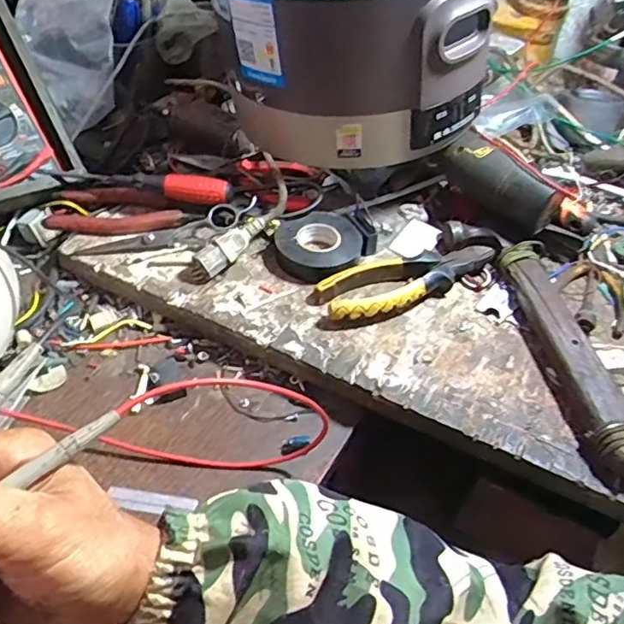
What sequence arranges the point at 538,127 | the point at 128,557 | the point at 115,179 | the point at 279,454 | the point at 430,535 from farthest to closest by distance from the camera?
1. the point at 538,127
2. the point at 115,179
3. the point at 279,454
4. the point at 430,535
5. the point at 128,557

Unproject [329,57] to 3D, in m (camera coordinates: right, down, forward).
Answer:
(0.016, -0.226, 0.523)

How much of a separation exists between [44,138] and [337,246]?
11.20 inches

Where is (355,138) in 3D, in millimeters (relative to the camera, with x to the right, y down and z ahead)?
(35, -142, 480)

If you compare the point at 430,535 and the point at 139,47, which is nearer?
the point at 430,535

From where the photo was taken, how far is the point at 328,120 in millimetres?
484

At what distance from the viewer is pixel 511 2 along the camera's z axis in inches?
30.81

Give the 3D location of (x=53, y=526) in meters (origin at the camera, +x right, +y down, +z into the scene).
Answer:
(-0.104, 0.086, 0.240)

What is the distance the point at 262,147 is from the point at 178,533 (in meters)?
0.36

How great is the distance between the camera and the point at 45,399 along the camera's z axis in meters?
0.43

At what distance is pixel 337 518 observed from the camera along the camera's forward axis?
1.055 feet

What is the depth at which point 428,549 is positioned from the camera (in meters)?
0.35

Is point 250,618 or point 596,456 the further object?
point 596,456

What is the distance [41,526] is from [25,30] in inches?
21.24

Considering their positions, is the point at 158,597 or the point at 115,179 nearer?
the point at 158,597

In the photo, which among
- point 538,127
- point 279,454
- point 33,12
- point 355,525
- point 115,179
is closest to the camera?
point 355,525

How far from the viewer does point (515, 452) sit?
392 mm

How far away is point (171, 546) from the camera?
274mm

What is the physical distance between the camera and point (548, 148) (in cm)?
65.4

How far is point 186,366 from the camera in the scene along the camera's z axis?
1.501 feet

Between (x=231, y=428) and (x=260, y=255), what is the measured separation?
0.511 ft

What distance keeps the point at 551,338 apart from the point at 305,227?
0.22m

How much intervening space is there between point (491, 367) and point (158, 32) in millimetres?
508
